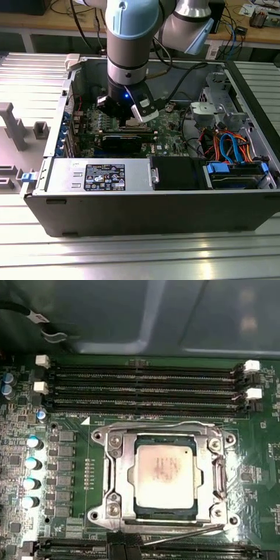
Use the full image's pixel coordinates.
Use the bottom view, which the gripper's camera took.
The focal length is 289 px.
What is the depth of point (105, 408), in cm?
20.8
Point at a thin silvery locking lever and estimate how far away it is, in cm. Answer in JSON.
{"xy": [165, 539], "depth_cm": 19.1}
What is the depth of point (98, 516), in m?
0.195
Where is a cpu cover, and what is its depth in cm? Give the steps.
Location: (121, 474)
Opposite edges: (103, 478), (225, 477)
Apparent size = sqrt((225 - 103)^2 + (478 - 477)^2) = 122 px
Actual size: about 8.3 cm
Depth = focal length * actual size / apparent size = 289 * 8.3 / 122 = 19.7 cm
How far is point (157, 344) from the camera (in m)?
0.207
